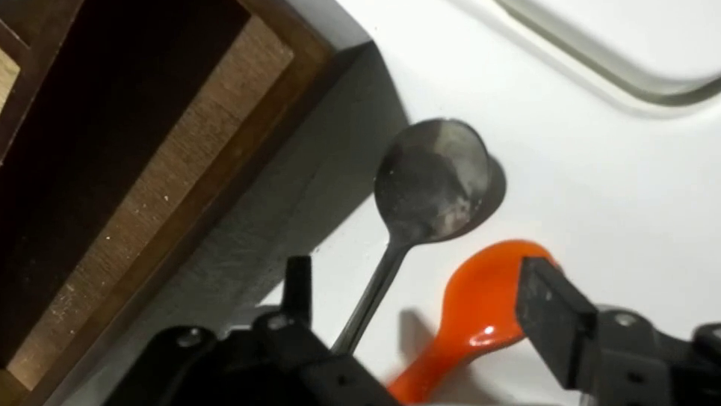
lens-to-silver spoon @ column 430, row 181 distance: 20.4 centimetres
lens-to-wooden cutlery holder @ column 180, row 163 distance: 22.5 centimetres
lens-to-spot at column 105, row 202 distance: 24.3 centimetres
lens-to-orange spoon @ column 486, row 297 distance: 20.9 centimetres
lens-to-spot at column 133, row 387 distance: 9.5 centimetres
lens-to-spot at column 527, row 1 distance: 18.3 centimetres
